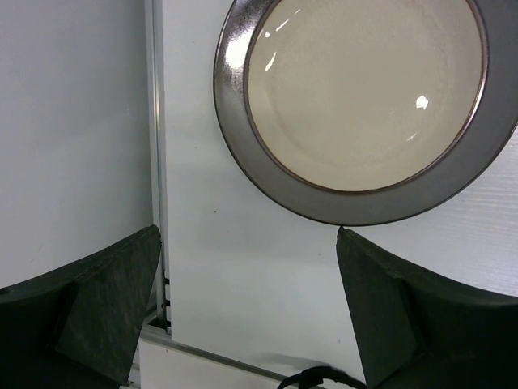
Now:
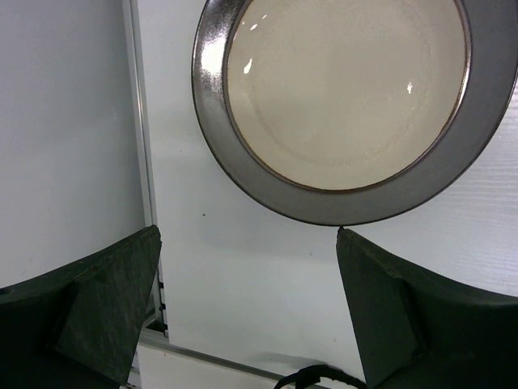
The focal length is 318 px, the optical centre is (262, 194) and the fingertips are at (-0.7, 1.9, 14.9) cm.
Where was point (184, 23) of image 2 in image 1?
[207, 23]
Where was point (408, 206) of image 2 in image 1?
[419, 209]
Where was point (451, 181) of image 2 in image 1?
[463, 186]
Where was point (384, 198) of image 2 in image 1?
[395, 201]
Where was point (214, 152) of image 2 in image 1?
[231, 149]
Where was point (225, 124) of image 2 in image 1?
[243, 122]
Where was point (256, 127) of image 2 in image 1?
[274, 126]
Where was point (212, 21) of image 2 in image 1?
[237, 22]
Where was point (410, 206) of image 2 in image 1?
[421, 209]
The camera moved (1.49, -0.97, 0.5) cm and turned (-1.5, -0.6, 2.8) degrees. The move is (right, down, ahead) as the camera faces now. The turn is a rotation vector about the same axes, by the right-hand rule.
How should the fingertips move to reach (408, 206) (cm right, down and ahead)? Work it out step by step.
Match in image 1: (419, 209)
Lens distortion: small, but there's too little parallax to triangulate reliably
Depth ~ 22.3 cm
Right of the camera = (x - centre x) * depth / focal length = (408 - 262) * 22.3 / 318 = 10.2 cm
Down from the camera = (y - centre y) * depth / focal length = (206 - 194) * 22.3 / 318 = 0.8 cm
Offset = (right, down, depth) - fingertips = (10.2, 0.8, 22.3) - (-0.7, 1.9, 14.9) = (10.9, -1.1, 7.4) cm
Between the fingers? no
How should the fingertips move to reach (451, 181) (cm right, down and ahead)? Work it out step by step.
Match in image 1: (463, 186)
Lens distortion: small, but there's too little parallax to triangulate reliably
Depth ~ 21.0 cm
Right of the camera = (x - centre x) * depth / focal length = (451 - 262) * 21.0 / 318 = 12.5 cm
Down from the camera = (y - centre y) * depth / focal length = (181 - 194) * 21.0 / 318 = -0.9 cm
Offset = (right, down, depth) - fingertips = (12.5, -0.9, 21.0) - (-0.7, 1.9, 14.9) = (13.2, -2.8, 6.1) cm
Between the fingers? no
